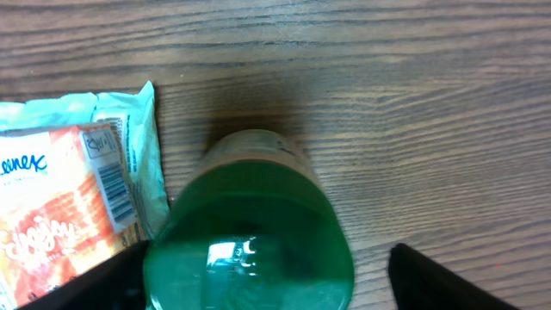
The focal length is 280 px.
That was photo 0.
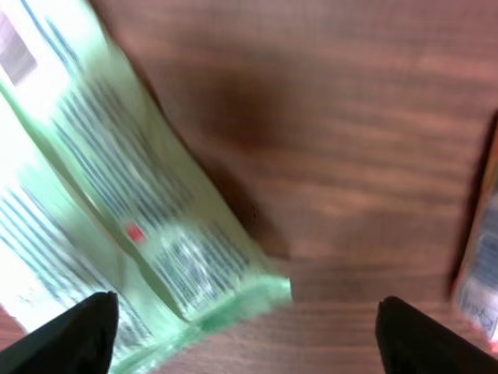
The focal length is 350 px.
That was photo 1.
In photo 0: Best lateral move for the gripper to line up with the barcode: left.
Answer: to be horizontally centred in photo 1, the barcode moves right.
